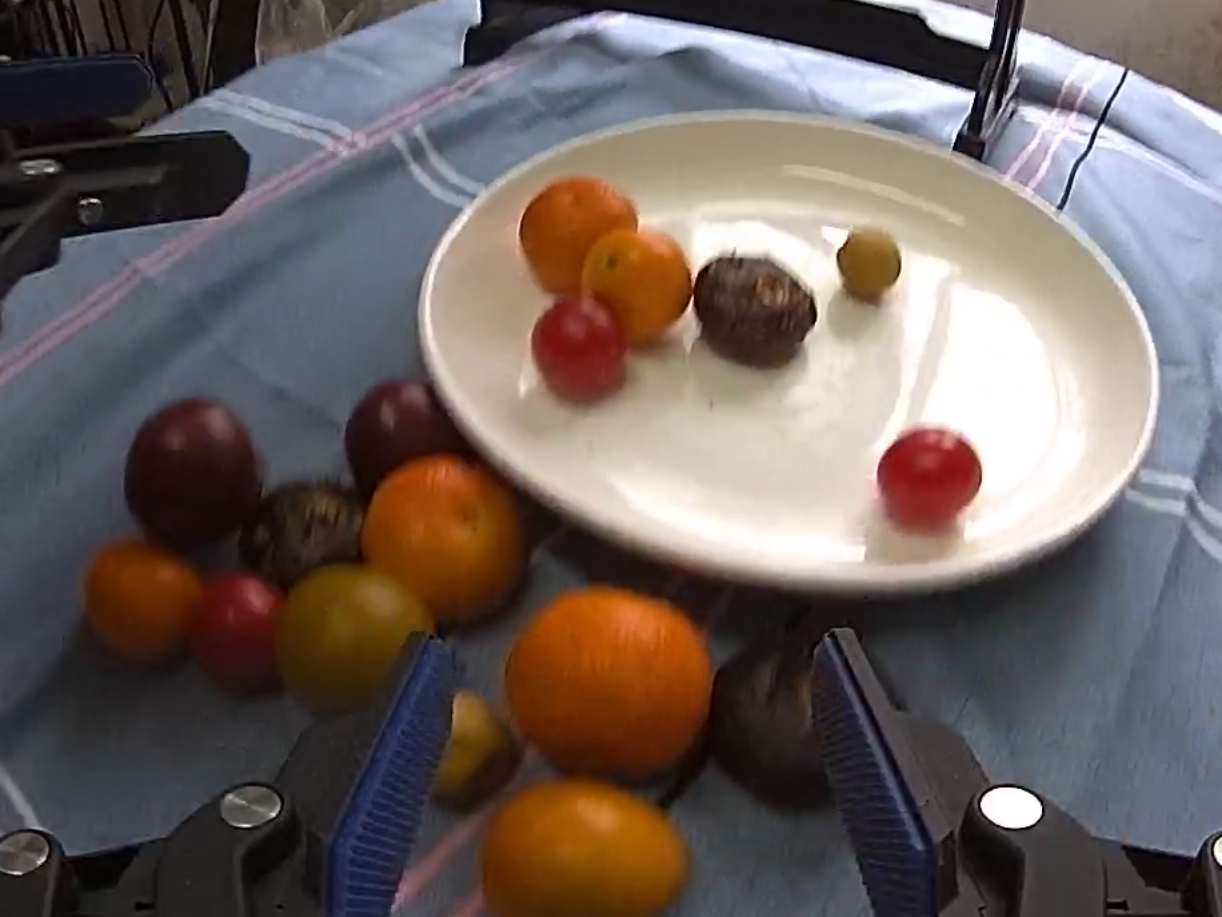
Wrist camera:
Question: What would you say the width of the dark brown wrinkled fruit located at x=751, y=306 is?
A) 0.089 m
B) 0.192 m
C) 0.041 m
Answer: C)

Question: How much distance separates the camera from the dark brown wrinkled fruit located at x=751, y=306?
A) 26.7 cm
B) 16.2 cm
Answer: A)

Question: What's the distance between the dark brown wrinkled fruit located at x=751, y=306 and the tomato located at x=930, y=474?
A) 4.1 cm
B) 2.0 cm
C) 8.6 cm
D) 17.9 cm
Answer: C)

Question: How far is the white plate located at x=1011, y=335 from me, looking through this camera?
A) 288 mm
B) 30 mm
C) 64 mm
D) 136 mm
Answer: A)

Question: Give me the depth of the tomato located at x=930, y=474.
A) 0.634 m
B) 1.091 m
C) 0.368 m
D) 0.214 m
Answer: D)

